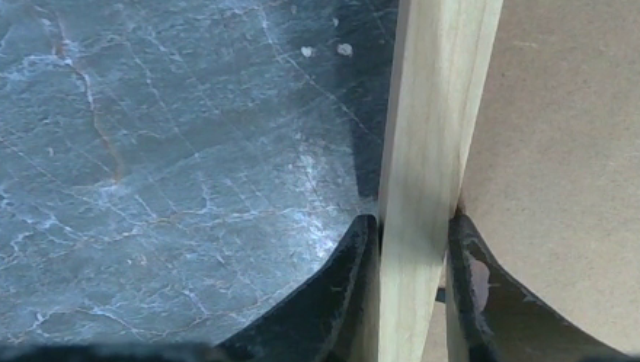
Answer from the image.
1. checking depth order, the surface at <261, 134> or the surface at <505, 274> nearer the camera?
surface at <505, 274>
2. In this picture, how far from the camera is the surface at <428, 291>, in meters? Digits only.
0.169
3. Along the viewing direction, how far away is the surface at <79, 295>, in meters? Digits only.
0.181
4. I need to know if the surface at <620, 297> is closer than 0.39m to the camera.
yes
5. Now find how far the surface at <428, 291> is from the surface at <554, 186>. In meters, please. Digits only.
0.048
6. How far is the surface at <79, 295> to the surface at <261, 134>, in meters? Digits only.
0.078
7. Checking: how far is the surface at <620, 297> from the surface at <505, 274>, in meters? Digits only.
0.088
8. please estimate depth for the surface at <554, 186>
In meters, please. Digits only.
0.140
